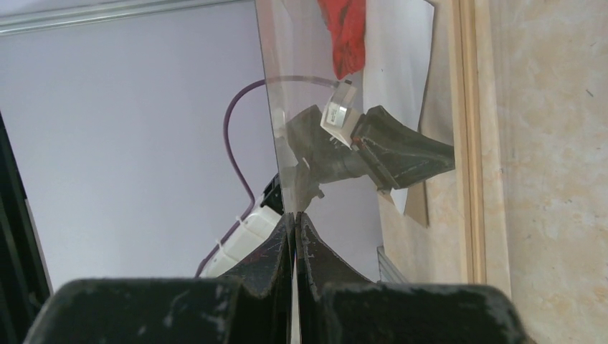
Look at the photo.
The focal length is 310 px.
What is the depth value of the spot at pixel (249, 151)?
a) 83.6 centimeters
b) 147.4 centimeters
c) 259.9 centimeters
a)
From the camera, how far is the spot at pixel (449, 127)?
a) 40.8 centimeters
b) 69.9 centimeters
a)
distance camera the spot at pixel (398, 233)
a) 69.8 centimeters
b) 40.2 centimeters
a)
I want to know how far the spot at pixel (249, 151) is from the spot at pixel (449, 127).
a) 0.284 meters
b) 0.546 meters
b)
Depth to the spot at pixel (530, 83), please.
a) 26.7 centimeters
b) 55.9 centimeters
a)
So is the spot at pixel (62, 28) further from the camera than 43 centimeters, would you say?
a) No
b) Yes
b)
